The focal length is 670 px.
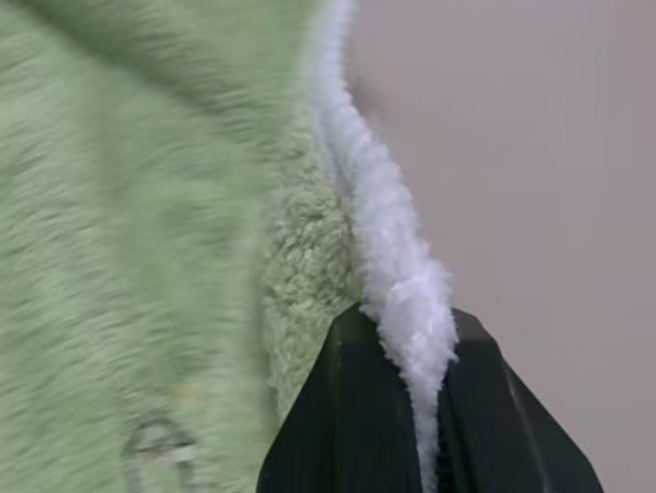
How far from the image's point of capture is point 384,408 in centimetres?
6.8

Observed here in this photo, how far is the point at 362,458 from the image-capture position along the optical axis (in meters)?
0.063

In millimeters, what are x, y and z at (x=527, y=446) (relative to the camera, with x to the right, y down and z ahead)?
(20, 20, 65)

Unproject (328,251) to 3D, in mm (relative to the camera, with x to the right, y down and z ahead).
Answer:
(0, 1, 101)

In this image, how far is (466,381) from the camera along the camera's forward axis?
7.1cm

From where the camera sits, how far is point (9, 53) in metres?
0.170

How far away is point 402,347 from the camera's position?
7.3cm

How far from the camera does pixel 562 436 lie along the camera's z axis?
0.224ft

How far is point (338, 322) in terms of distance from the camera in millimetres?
79

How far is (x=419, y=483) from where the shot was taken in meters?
0.062

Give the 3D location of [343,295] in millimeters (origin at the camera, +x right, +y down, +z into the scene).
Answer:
(2, 7, 95)

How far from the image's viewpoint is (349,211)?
96mm

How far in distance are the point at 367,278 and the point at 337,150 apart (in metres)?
0.030

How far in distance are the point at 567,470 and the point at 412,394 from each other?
0.055 ft
